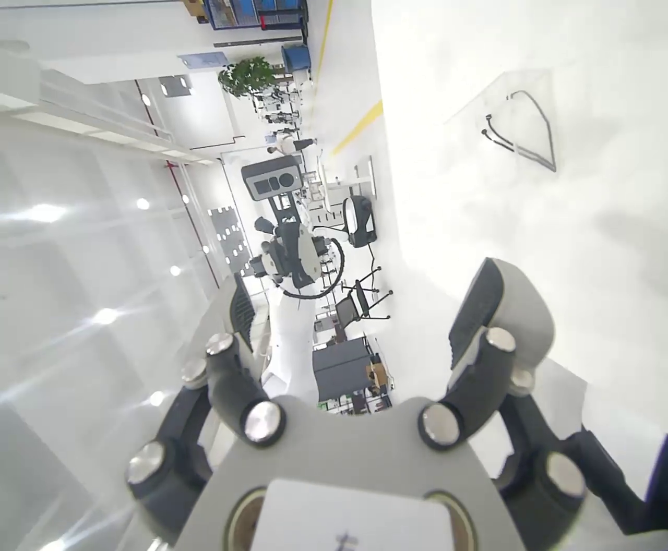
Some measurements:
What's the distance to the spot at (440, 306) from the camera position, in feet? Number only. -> 6.1
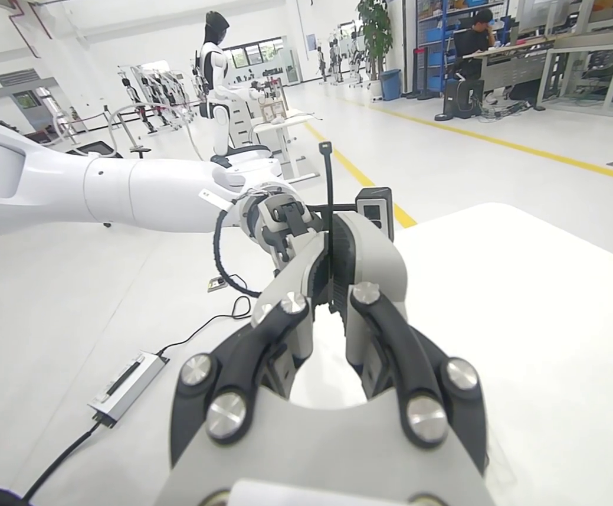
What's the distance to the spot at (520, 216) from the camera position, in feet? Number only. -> 1.8
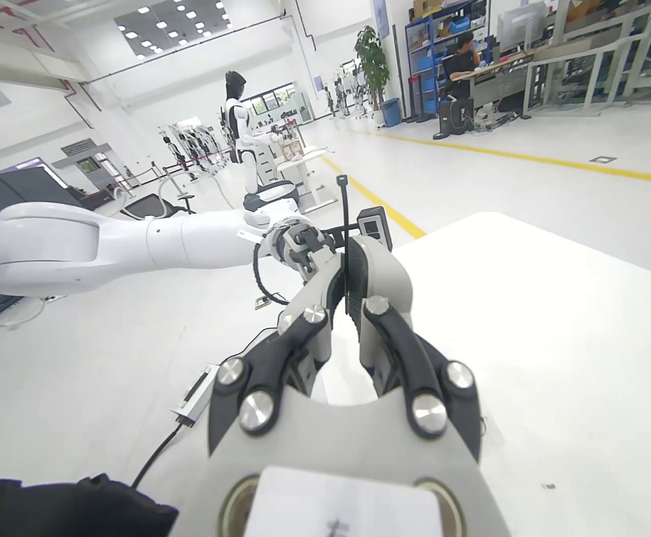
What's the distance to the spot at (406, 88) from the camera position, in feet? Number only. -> 14.7
